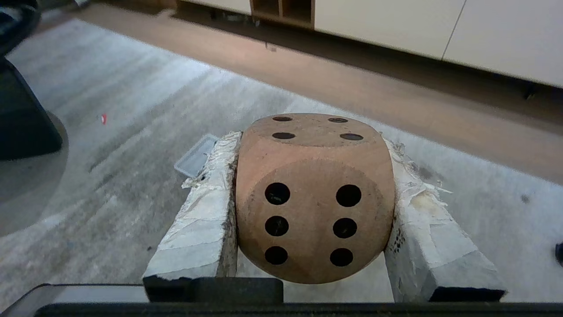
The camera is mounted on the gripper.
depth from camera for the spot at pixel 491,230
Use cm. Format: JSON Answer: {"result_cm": 77.2}
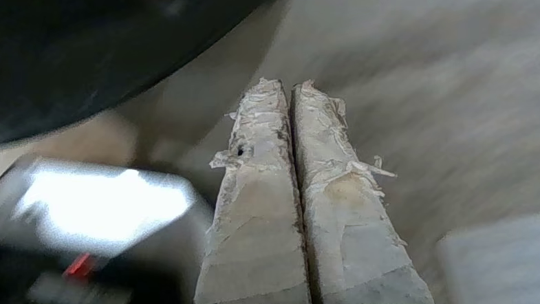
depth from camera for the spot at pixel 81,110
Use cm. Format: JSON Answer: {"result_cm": 34.5}
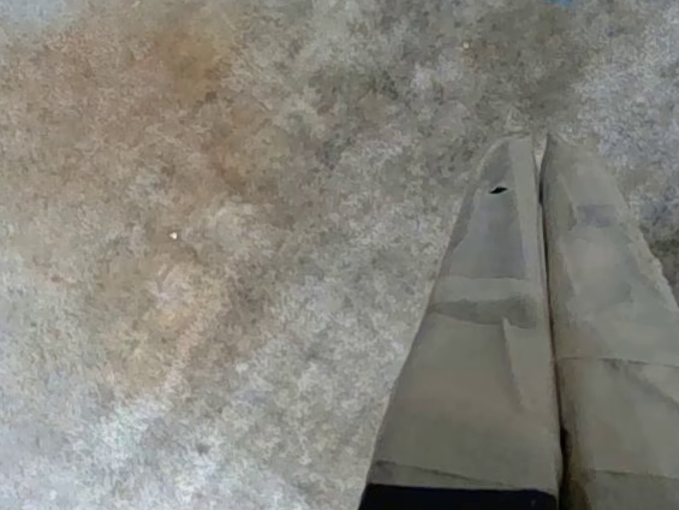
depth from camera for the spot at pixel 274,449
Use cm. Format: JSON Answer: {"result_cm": 59.8}
